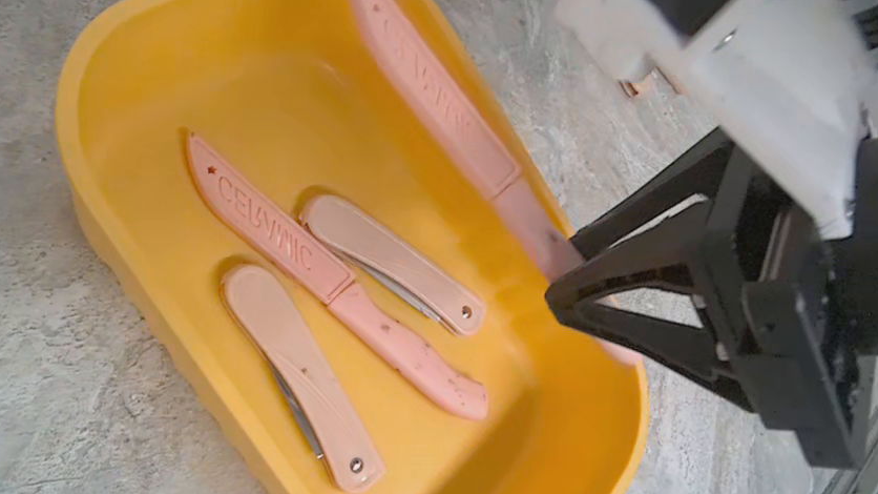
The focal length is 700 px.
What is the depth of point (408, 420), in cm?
31.2
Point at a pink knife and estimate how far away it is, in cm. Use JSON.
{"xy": [228, 192], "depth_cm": 28.4}
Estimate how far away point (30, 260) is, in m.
0.25
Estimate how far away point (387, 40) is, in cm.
24.7
